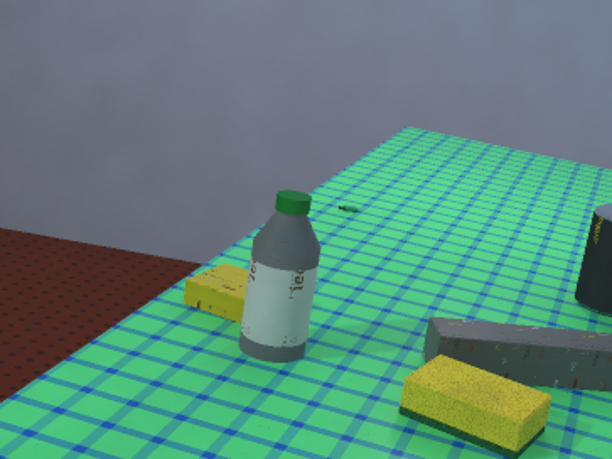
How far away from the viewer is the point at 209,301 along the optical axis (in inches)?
40.36

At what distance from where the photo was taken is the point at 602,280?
116.8cm

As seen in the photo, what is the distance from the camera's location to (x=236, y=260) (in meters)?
1.178

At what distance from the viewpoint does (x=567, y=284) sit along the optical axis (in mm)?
1265

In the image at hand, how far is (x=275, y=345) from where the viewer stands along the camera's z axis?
36.95 inches

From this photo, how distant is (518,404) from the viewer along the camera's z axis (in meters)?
0.855

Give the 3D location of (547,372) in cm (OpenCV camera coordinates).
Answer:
(21.7, 12.8, 97.2)

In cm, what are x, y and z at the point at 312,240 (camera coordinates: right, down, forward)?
(0.6, 0.9, 92.9)

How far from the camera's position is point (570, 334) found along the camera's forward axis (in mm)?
997

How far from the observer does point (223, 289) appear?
1021mm

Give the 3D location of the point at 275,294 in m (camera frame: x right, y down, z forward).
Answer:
(-0.026, 0.055, 0.925)

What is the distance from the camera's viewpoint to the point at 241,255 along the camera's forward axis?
1196 millimetres
